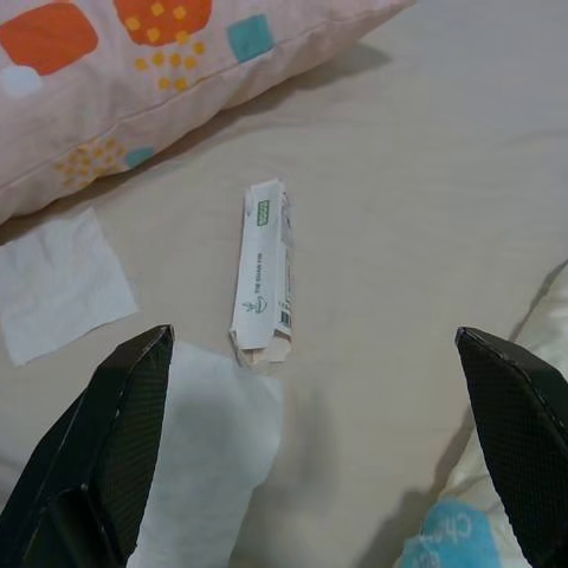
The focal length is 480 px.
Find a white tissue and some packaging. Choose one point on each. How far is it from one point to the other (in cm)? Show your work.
White tissue: pixel (59, 283), depth ≈ 37.3 cm
Packaging: pixel (262, 318), depth ≈ 33.4 cm
Offset in the image plane ≈ 16.0 cm
Depth offset = 37.3 − 33.4 = 3.9 cm
Total distance = √(offset in the image plane² + depth offset²) = √(16.0² + 3.9²) = 16.5 cm
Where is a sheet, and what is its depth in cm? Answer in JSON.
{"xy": [449, 159], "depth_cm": 46.1}
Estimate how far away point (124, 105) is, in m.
0.361
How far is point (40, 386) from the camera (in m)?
0.336
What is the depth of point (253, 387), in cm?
33.3
